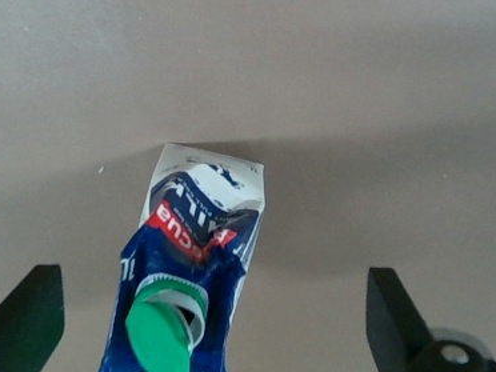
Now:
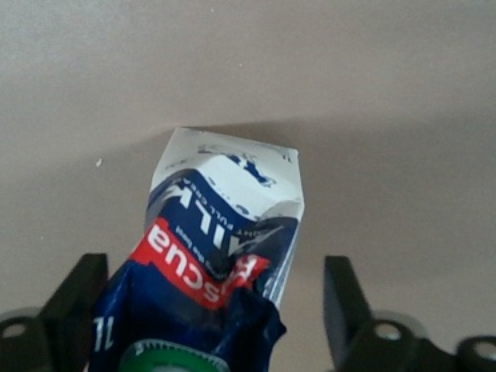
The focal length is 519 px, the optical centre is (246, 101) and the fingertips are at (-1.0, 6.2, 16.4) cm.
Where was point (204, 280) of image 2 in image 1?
[192, 244]
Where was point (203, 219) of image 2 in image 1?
[191, 206]
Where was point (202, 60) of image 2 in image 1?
[190, 90]
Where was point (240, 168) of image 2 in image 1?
[218, 174]
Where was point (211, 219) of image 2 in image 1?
[196, 207]
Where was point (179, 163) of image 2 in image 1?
[172, 168]
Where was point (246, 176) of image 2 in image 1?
[221, 180]
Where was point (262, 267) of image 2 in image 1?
[231, 236]
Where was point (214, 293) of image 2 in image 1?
[198, 252]
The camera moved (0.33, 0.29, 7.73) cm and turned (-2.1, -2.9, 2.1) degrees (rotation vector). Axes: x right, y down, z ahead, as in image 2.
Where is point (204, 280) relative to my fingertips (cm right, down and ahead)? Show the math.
Match in image 1: (192, 244)
Lens distortion: small
Corrected for the turn = (192, 244) rotated by (2.1, 2.9, -2.1) degrees = (224, 225)
Disparity in y = 225 - 280 = -55 px
Pixels from centre = 225 - 101 = 124 px
Depth = (focal length * move down - pixels from centre * move ahead) / disparity = (519 * 0.29 - 124 * 7.73) / (-55) = (150.51 - 958.52) / (-55) = -808.01 / (-55) = 14.7 cm
Right of the camera = (x - centre x) * depth / focal length = (204 - 246) * 14.7 / 519 = -1.2 cm
Down from the camera = (y - centre y) * depth / focal length = (280 - 101) * 14.7 / 519 = 5.1 cm
Offset = (right, down, depth) - fingertips = (-1.2, 5.1, 14.7) - (-1.0, 6.2, 16.4) = (-0.2, -1.1, -1.7) cm
If I closed now, would that point be between the fingertips? maybe
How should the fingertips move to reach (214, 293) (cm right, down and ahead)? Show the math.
Match in image 1: (198, 252)
Lens distortion: small
Corrected for the turn = (198, 252) rotated by (2.1, 2.9, -2.1) degrees = (230, 232)
Disparity in y = 232 - 293 = -61 px
Pixels from centre = 232 - 101 = 131 px
Depth = (focal length * move down - pixels from centre * move ahead) / disparity = (519 * 0.29 - 131 * 7.73) / (-61) = (150.51 - 1012.63) / (-61) = -862.12 / (-61) = 14.1 cm
Right of the camera = (x - centre x) * depth / focal length = (214 - 246) * 14.1 / 519 = -0.9 cm
Down from the camera = (y - centre y) * depth / focal length = (293 - 101) * 14.1 / 519 = 5.2 cm
Offset = (right, down, depth) - fingertips = (-0.9, 5.2, 14.1) - (-1.0, 6.2, 16.4) = (0.1, -1.0, -2.3) cm
If I closed now, would that point be between the fingertips? maybe
